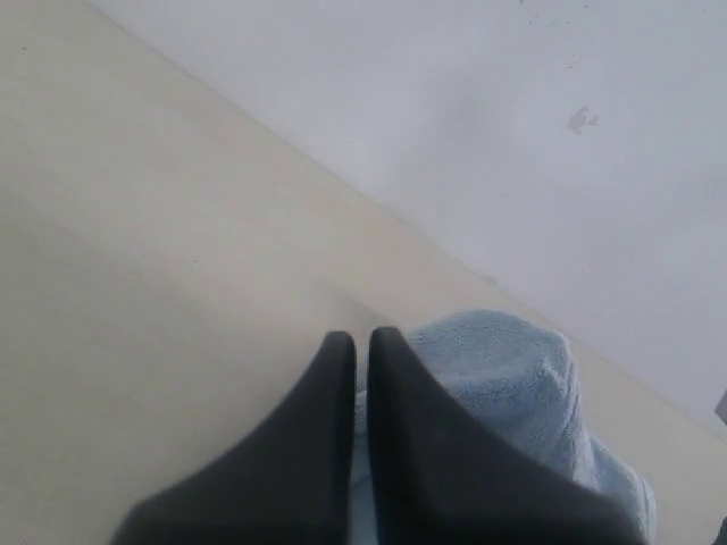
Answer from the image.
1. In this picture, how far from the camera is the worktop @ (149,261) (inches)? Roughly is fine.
15
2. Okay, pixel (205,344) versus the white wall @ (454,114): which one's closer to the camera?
pixel (205,344)
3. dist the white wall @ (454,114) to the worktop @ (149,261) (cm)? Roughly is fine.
40
